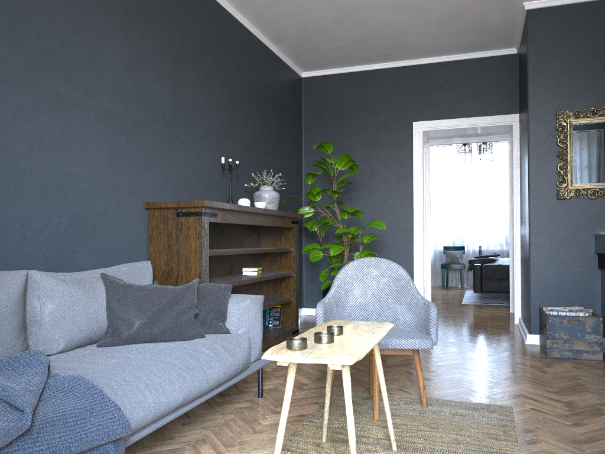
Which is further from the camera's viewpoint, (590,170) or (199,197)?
(590,170)

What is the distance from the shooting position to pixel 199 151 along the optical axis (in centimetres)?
416

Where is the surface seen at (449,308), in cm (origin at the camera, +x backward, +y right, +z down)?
(-701, 197, 98)

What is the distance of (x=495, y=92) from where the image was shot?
5792mm

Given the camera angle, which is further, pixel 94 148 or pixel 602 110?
pixel 602 110

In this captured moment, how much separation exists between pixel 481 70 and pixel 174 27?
3.57m

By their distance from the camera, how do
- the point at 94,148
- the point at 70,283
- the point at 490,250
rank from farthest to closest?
the point at 490,250 → the point at 94,148 → the point at 70,283

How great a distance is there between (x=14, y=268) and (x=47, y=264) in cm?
20

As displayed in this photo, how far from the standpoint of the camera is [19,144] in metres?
2.54

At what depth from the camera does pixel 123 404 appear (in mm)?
1815

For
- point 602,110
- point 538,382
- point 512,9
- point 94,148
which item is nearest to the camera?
point 94,148

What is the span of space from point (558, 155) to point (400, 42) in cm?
206

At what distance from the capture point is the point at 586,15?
4.49 metres

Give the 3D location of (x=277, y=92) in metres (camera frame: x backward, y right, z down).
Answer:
(-5.74, -0.28, -1.56)

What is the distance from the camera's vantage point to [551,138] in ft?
15.0

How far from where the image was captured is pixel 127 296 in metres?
2.50

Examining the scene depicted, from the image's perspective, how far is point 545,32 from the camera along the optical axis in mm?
4591

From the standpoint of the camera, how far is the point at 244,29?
4965 mm

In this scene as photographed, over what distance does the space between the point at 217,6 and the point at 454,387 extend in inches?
140

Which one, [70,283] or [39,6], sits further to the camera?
[39,6]

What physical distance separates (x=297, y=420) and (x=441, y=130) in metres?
4.59

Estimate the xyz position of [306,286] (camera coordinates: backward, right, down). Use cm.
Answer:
(-649, 5, 63)

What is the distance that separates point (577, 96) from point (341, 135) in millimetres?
2652
